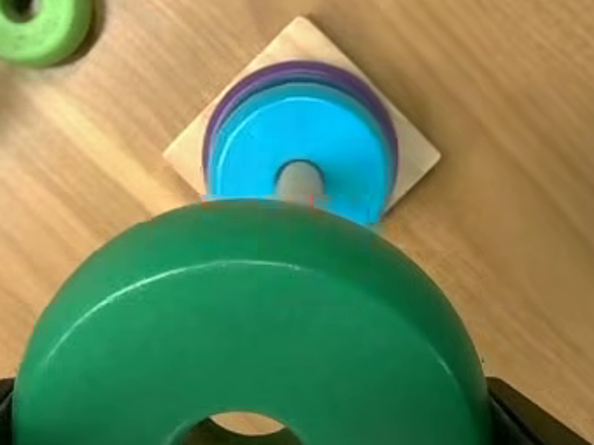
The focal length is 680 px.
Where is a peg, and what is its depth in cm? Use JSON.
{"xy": [297, 183], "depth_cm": 20.9}
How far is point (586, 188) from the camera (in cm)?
29.9
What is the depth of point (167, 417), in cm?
8.4
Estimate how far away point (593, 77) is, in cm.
29.1
